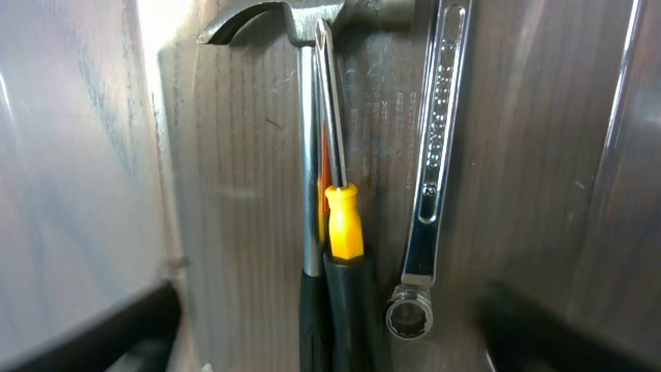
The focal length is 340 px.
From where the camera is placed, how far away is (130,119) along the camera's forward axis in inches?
5.24

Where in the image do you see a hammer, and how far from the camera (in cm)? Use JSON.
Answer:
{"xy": [308, 155], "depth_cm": 11.7}

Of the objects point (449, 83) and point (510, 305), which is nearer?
point (510, 305)

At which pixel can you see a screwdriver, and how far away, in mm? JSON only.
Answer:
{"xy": [346, 233], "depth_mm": 112}

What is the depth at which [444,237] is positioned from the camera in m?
0.129

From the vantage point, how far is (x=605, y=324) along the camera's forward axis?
131 mm

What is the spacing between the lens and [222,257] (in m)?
0.145

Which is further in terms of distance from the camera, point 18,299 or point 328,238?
point 18,299

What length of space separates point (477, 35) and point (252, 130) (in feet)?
0.278

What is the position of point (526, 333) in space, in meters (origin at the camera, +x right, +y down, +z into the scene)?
(0.044, 0.033, 0.074)

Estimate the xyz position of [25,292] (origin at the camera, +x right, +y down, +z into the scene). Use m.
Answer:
(-0.151, 0.054, 0.167)

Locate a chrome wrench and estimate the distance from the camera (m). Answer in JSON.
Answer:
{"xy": [439, 134], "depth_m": 0.117}

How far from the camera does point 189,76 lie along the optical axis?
0.410 feet

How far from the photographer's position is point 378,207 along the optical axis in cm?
12.9

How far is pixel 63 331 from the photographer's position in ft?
0.559

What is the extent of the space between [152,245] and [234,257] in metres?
0.038

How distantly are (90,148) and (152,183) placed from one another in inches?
1.17

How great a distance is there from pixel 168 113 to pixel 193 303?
86mm

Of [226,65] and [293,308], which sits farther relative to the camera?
[293,308]

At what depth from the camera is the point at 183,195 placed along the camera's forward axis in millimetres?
139
